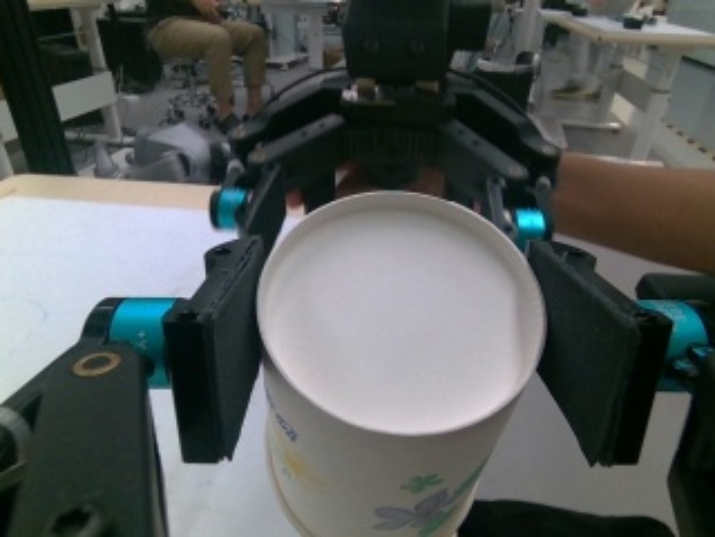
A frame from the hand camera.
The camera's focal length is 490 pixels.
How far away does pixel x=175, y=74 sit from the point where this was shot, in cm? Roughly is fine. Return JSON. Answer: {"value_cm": 305}
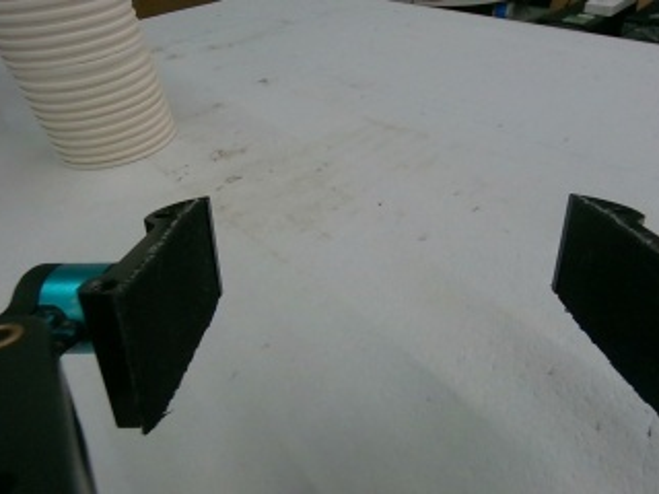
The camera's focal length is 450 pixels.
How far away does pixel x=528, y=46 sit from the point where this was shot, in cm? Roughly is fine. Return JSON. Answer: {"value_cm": 36}
